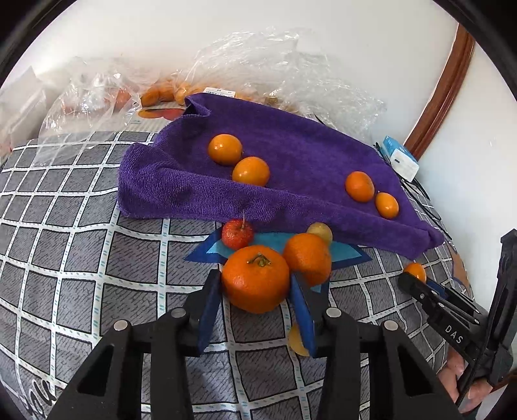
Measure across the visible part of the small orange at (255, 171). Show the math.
Physical size: about 3.1 cm
Edges: (235, 167), (270, 174)
Size in pixels = sqrt((270 - 235)^2 + (174 - 167)^2) = 36 px
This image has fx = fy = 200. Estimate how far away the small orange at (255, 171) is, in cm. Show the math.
Distance = focal length * physical size / size in pixels = 200 * 3.1 / 36 = 17.2 cm
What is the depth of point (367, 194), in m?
0.217
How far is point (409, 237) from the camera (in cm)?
18.6
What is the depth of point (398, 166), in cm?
39.3
